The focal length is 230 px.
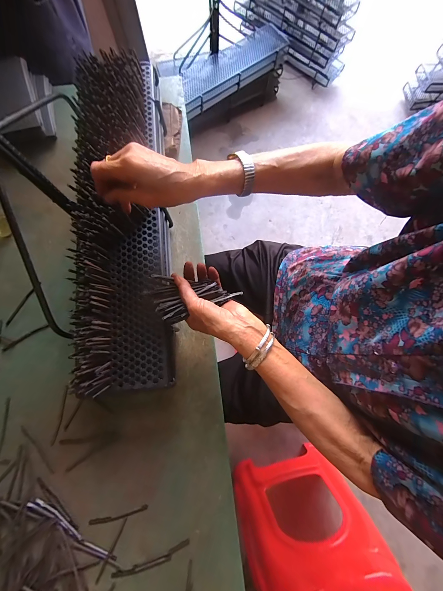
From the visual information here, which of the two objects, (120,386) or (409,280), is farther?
(120,386)

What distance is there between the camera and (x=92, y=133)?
0.386m

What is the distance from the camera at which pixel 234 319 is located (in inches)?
11.96

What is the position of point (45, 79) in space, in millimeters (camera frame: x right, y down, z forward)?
(-404, -495, 528)

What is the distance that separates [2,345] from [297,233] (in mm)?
1164

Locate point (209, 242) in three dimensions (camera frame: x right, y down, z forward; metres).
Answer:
(-0.062, -0.268, 1.156)

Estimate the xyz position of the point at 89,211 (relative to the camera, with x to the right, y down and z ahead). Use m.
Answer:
(-0.207, -0.131, 0.359)

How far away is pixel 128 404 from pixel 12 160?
1.296 ft

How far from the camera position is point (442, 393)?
7.33 inches

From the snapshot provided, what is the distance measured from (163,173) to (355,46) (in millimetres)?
1738

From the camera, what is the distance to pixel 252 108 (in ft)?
4.491

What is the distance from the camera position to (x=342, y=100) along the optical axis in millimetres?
1425

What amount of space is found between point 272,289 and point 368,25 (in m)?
1.659

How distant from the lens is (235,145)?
4.230ft

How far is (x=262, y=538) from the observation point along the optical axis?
0.658 m

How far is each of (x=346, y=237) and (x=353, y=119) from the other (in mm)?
850

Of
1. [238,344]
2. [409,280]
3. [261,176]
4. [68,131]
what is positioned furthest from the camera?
[68,131]

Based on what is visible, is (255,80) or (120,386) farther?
(255,80)

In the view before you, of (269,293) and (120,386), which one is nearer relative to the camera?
(120,386)

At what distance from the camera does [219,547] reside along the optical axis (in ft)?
1.281

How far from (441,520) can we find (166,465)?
1.204ft

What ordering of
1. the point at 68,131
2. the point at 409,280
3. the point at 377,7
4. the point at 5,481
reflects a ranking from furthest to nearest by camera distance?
the point at 377,7
the point at 68,131
the point at 5,481
the point at 409,280

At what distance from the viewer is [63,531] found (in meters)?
0.374
